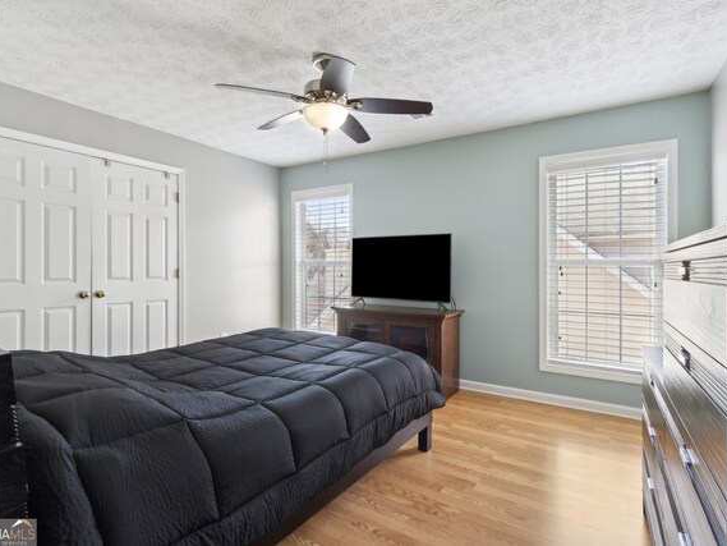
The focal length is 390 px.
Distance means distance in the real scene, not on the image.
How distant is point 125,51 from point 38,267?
1.84 metres

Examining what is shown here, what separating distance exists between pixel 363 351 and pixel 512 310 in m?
1.83

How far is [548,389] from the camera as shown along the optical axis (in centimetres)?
356

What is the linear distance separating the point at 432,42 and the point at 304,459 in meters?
2.38

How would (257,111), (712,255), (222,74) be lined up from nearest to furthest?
(712,255)
(222,74)
(257,111)

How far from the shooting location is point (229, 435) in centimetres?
134

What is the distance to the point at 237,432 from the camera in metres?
1.37

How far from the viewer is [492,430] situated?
2.97m

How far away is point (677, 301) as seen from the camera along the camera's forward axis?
4.09 ft

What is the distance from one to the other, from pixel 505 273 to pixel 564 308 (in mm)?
597

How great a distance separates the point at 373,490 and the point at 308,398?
2.81ft

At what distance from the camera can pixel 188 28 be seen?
7.38ft

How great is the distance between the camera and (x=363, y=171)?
15.3 feet

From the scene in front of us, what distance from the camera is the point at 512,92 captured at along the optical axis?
9.96 ft

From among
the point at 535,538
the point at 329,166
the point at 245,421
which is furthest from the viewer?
the point at 329,166

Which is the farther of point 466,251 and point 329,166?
point 329,166

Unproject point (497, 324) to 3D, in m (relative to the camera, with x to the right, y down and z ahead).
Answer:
(1.30, 0.50, 3.79)

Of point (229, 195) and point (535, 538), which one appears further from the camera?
point (229, 195)

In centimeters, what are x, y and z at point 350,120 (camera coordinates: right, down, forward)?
(-9, -107, 275)

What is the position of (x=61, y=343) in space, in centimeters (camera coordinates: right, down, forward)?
(-249, 58, 325)

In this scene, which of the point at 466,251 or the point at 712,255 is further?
the point at 466,251

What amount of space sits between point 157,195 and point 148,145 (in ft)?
1.58

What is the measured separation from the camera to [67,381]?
57.8 inches
